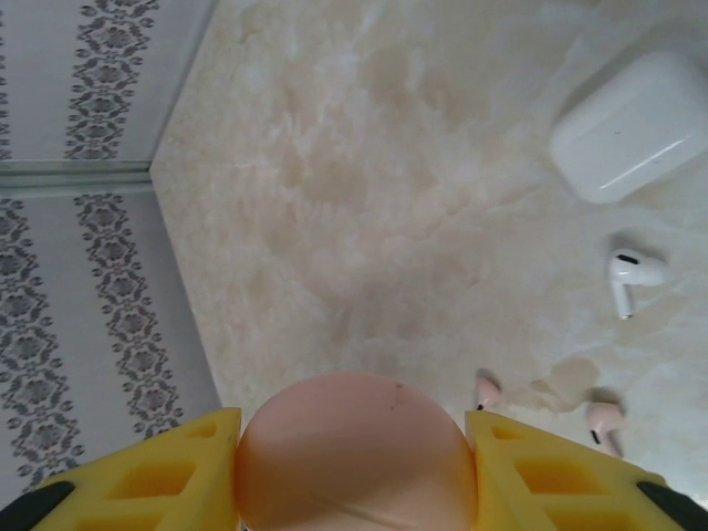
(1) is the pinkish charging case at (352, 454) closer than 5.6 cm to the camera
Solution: No
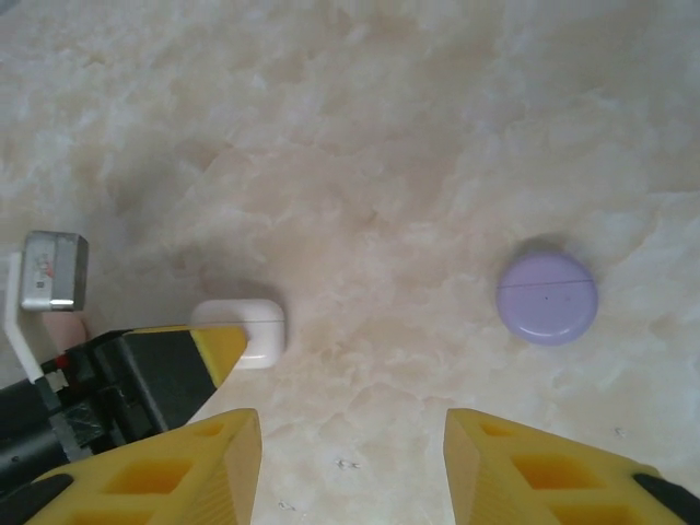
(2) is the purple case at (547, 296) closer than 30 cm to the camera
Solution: Yes
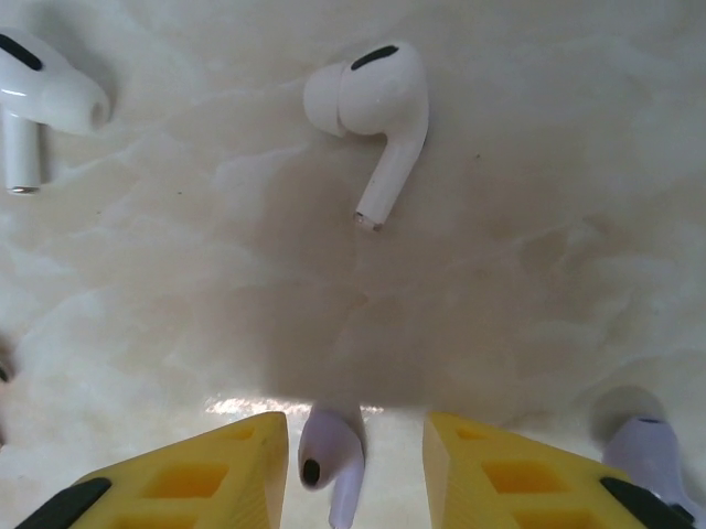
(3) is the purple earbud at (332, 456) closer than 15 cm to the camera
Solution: Yes
